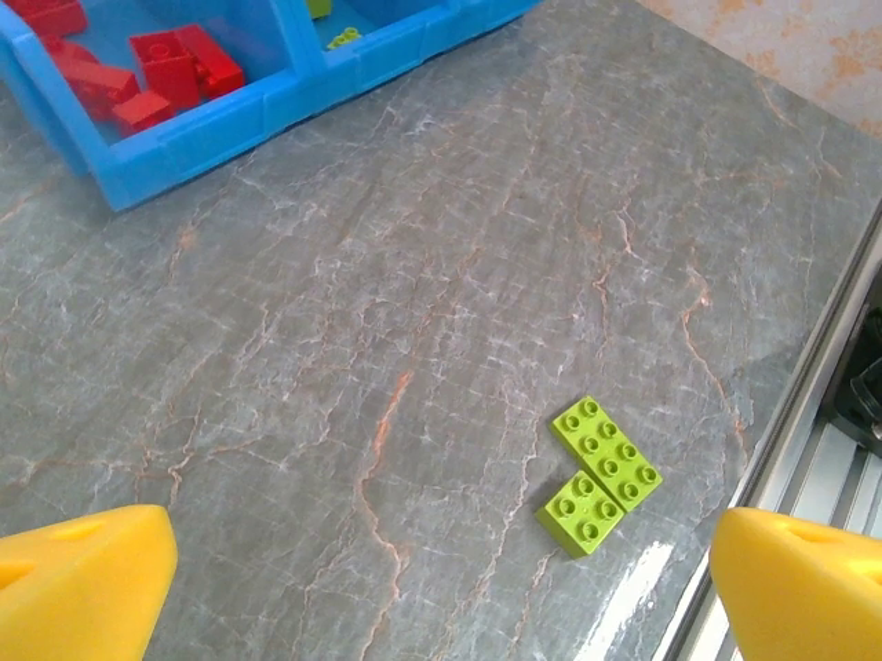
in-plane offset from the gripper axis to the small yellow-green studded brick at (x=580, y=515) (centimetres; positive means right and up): 7.2, -13.5
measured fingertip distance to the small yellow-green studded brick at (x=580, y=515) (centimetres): 20.9
